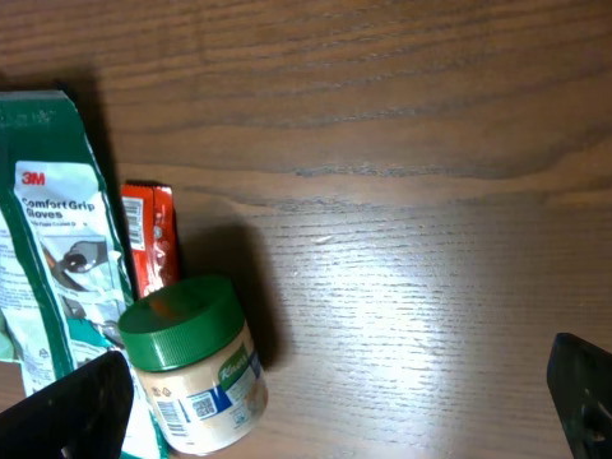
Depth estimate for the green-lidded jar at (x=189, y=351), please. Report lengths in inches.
8.6 in
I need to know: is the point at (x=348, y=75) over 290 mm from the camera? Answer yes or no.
no
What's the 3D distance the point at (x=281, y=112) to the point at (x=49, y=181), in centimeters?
15.7 cm
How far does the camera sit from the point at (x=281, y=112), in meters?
0.215 m
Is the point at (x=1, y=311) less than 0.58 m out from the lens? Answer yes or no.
yes
